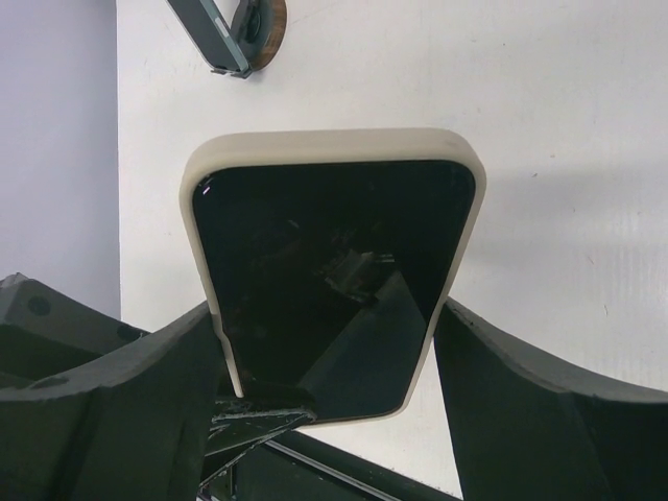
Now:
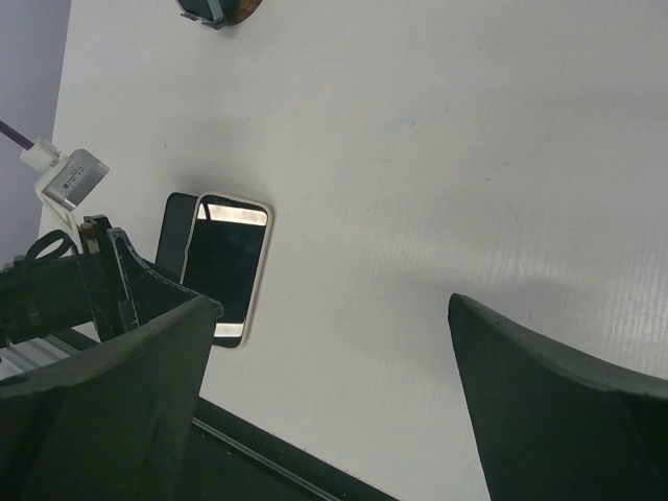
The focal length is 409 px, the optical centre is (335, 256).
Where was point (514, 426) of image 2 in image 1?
on the gripper
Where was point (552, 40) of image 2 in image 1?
[581, 18]
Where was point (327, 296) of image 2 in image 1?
hidden
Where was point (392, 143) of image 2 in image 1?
hidden
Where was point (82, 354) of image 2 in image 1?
on the gripper
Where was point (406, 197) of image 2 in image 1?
hidden
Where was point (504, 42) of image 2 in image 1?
[529, 32]
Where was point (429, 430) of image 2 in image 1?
hidden
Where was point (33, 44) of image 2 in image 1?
[92, 123]
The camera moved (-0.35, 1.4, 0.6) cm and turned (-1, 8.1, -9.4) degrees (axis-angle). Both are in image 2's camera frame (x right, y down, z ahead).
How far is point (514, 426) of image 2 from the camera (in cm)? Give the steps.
In image 1: it moves with the camera, so can't triangulate
Estimated depth ≈ 9.6 cm
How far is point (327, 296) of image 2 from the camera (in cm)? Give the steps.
In image 1: hidden, so can't triangulate
Estimated depth ≈ 36.4 cm
